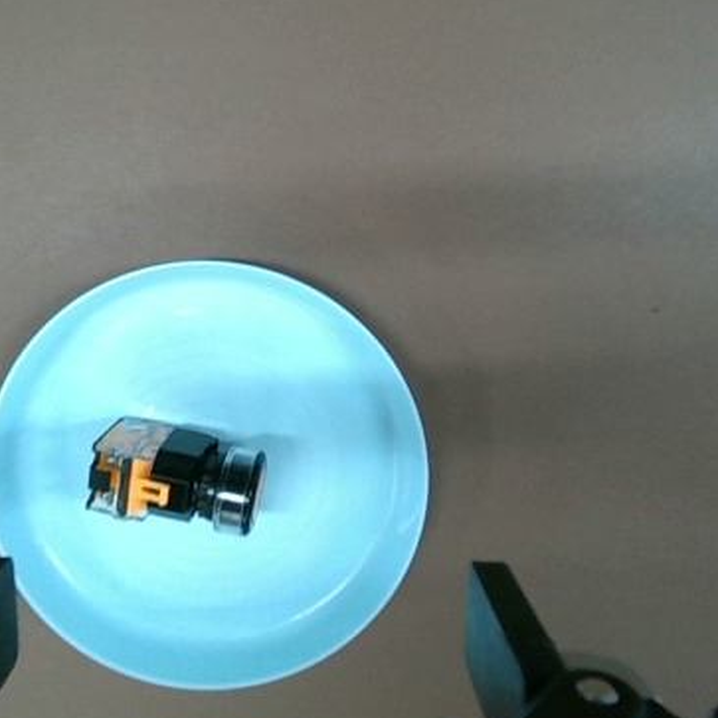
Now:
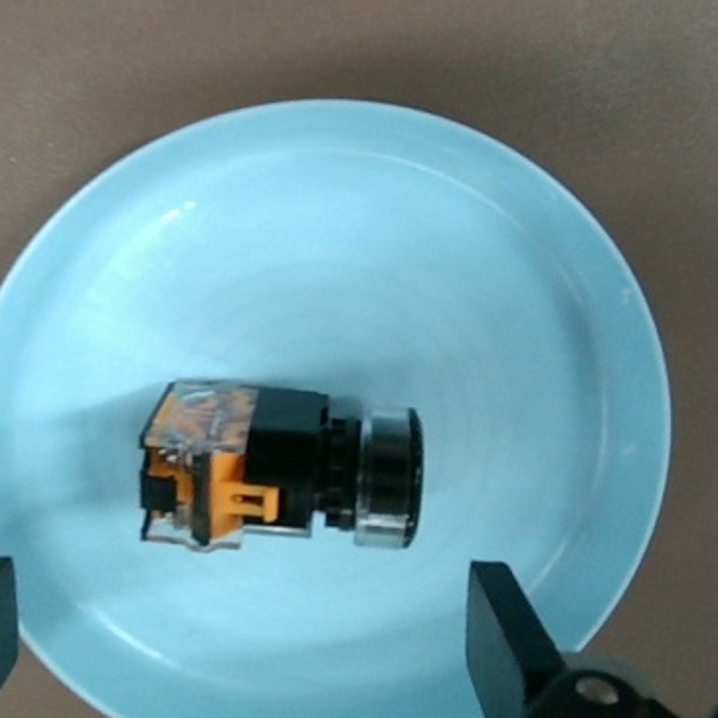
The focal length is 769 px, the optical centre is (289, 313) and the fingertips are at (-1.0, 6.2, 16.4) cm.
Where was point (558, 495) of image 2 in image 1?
[365, 517]
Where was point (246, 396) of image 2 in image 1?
[165, 431]
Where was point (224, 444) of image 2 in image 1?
[142, 455]
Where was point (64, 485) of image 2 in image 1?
[46, 470]
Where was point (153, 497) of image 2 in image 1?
[96, 482]
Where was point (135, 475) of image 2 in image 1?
[88, 468]
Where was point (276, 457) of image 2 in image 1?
[170, 467]
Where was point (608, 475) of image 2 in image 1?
[396, 506]
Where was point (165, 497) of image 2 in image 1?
[103, 483]
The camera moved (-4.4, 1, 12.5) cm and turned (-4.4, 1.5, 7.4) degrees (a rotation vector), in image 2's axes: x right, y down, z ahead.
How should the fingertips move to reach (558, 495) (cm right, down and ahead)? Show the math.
In image 1: (365, 517)
Lens distortion: small
Without the rotation = (365, 517) rotated by (4.4, -1.5, -7.4) degrees = (365, 445)
Parallax in x = 365 - 558 = -193 px
Pixels from centre = 365 - 289 = 76 px
Depth = (focal length * move right - pixels from centre * move ahead) / parallax = (769 * (-4.4) - 76 * 12.5) / (-193) = (-3383.6 - 950) / (-193) = -4333.6 / (-193) = 22.5 cm
Right of the camera = (x - centre x) * depth / focal length = (558 - 289) * 22.5 / 769 = 7.9 cm
Down from the camera = (y - centre y) * depth / focal length = (495 - 313) * 22.5 / 769 = 5.3 cm
From the fingertips = (right, down, depth) - fingertips = (7.9, 5.3, 22.5) - (-1.0, 6.2, 16.4) = (8.9, -0.9, 6.1) cm
Would the fingertips close on that exact spot? no
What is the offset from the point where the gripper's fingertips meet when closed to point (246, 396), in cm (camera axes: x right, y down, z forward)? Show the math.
In image 1: (165, 431)
Lens distortion: small
Without the rotation = (165, 431) rotated by (4.4, -1.5, -7.4) degrees = (158, 388)
Parallax in x = 158 - 246 = -88 px
Pixels from centre = 158 - 289 = -131 px
Depth = (focal length * move right - pixels from centre * move ahead) / parallax = (769 * (-4.4) - (-131) * 12.5) / (-88) = (-3383.6 - (-1637.5)) / (-88) = -1746.1 / (-88) = 19.8 cm
Right of the camera = (x - centre x) * depth / focal length = (246 - 289) * 19.8 / 769 = -1.1 cm
Down from the camera = (y - centre y) * depth / focal length = (396 - 313) * 19.8 / 769 = 2.1 cm
From the fingertips = (right, down, depth) - fingertips = (-1.1, 2.1, 19.8) - (-1.0, 6.2, 16.4) = (-0.1, -4.1, 3.4) cm
Would the fingertips close on that exact spot? no
